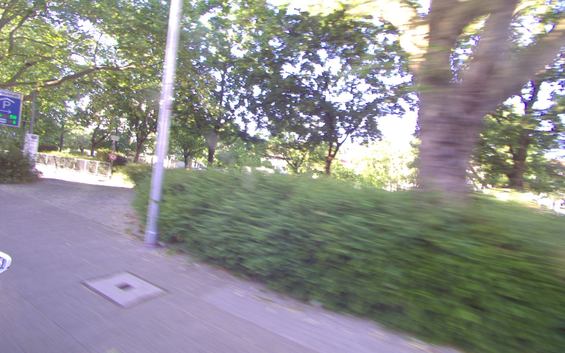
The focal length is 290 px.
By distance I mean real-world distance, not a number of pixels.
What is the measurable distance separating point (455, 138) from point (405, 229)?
48.8 inches

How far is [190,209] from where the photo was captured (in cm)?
482

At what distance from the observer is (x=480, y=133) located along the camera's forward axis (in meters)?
3.75

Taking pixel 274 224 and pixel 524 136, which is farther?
pixel 524 136

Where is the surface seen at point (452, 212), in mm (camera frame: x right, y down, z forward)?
(1766, 280, 3046)

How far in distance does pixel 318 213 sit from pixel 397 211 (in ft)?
3.26

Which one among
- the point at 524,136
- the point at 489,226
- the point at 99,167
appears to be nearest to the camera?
the point at 489,226

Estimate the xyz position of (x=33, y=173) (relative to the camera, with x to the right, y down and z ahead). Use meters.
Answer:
(-10.56, -0.44, 12.25)

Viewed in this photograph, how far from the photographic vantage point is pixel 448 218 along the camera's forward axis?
9.90 ft

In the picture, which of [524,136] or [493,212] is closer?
[493,212]

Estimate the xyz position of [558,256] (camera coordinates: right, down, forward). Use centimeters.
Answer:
(235, 59, 249)

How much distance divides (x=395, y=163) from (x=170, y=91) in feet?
218

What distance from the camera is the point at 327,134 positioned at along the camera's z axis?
14645 millimetres

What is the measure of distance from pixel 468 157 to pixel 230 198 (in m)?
3.75

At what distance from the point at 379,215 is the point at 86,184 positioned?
16.0 meters

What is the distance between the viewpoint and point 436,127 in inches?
139

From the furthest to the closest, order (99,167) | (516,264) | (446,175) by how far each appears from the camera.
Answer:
(99,167) → (446,175) → (516,264)

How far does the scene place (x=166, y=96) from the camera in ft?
16.1

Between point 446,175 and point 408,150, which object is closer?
point 446,175

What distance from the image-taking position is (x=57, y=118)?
93.8 ft

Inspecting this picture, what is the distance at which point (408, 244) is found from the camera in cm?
307

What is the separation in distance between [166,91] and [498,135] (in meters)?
12.8

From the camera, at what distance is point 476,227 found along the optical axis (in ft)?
9.61
